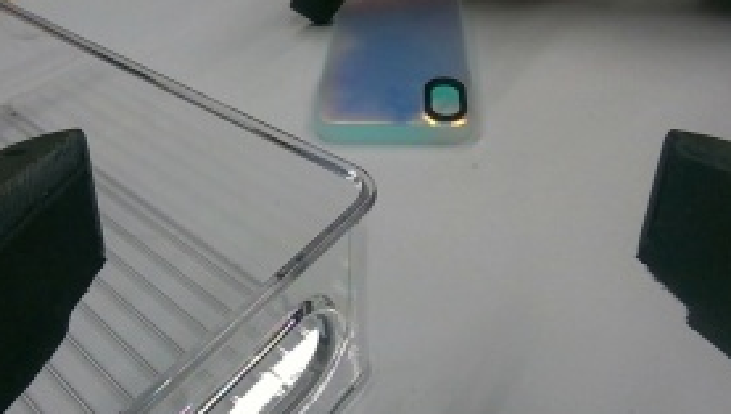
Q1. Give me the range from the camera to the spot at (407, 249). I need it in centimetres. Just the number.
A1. 21.3

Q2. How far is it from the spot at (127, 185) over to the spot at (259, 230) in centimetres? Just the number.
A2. 6.8

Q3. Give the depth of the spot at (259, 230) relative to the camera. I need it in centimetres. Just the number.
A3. 22.2

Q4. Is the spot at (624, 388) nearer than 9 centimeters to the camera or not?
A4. No.

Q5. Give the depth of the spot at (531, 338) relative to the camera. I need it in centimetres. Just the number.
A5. 18.5

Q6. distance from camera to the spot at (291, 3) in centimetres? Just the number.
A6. 33.8

